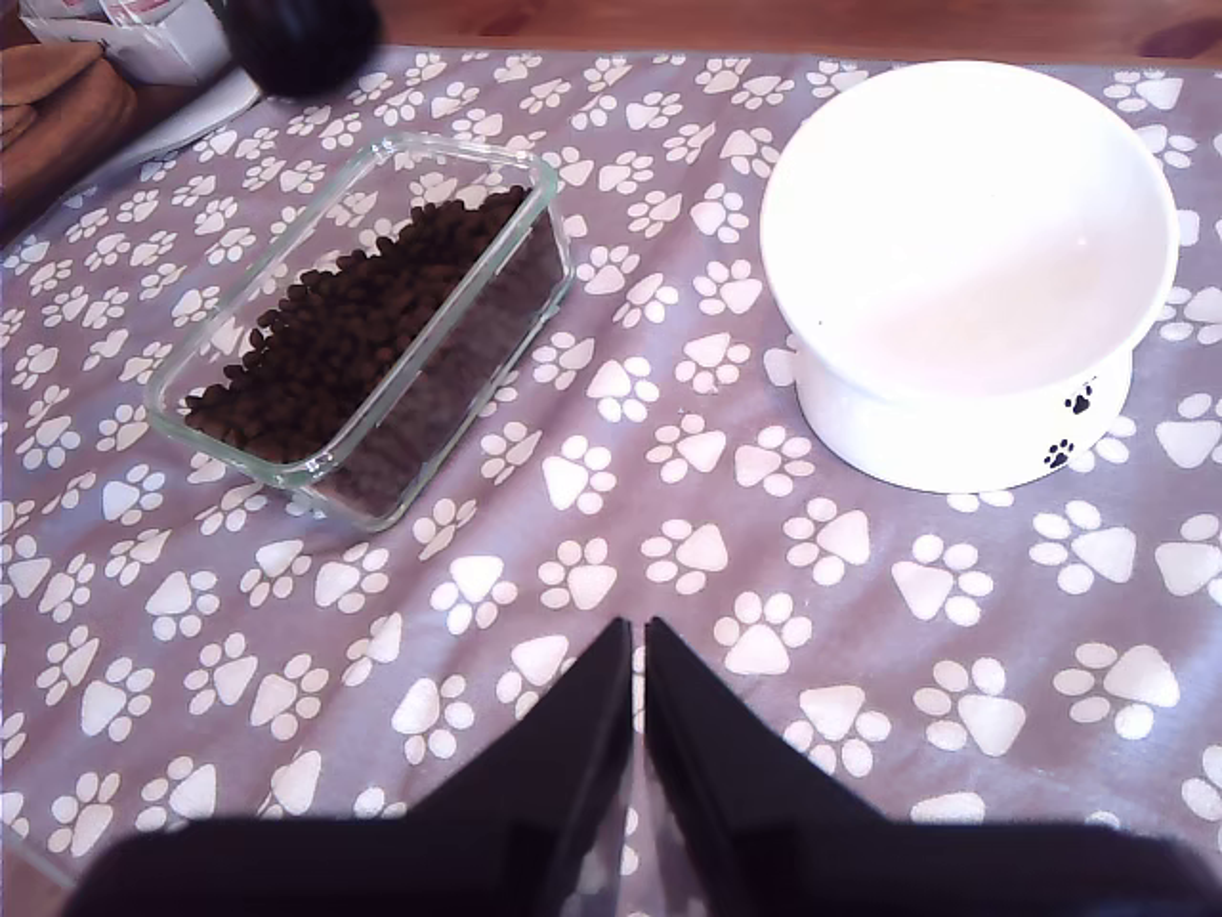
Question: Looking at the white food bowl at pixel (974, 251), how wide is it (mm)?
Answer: 125

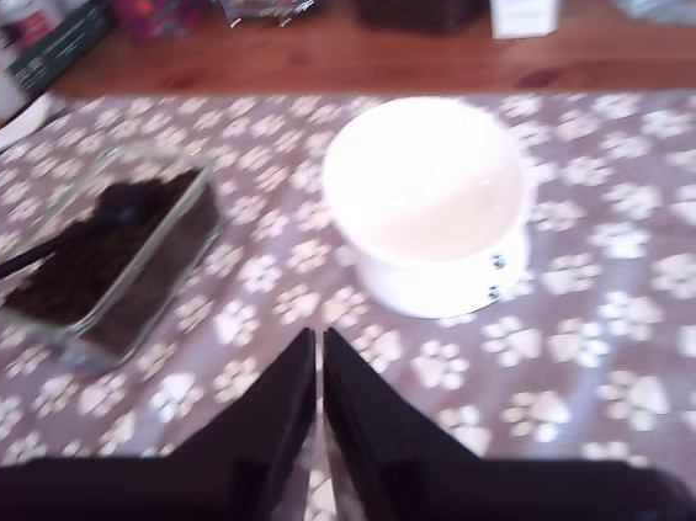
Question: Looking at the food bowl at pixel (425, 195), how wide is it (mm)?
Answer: 124

